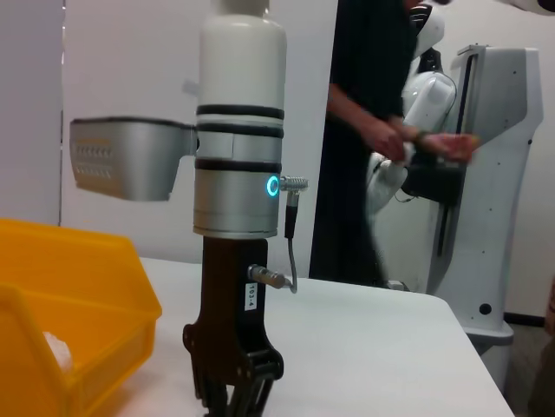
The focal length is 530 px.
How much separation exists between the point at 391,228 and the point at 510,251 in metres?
0.77

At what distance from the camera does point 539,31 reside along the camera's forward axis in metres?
2.58

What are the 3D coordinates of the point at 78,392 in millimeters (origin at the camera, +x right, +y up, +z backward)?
(-124, -116, -341)

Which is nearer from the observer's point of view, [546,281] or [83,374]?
[83,374]

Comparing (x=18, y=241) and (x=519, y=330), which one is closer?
(x=18, y=241)

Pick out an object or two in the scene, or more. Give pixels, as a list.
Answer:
- person (374, 130)

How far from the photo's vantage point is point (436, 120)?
1857 millimetres

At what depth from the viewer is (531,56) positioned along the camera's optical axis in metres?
1.86

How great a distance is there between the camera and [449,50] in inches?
104.35

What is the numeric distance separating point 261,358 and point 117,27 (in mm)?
624

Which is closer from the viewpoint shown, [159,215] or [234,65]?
[234,65]

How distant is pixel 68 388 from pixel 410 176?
1769 millimetres

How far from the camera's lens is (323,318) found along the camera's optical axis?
0.64m

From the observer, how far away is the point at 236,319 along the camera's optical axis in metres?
0.33

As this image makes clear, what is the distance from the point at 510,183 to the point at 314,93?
1.44 metres

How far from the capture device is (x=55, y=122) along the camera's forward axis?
2.668 feet

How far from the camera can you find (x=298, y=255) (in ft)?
2.72

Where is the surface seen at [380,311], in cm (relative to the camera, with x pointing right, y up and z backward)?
(14.0, -13.0, -68.5)
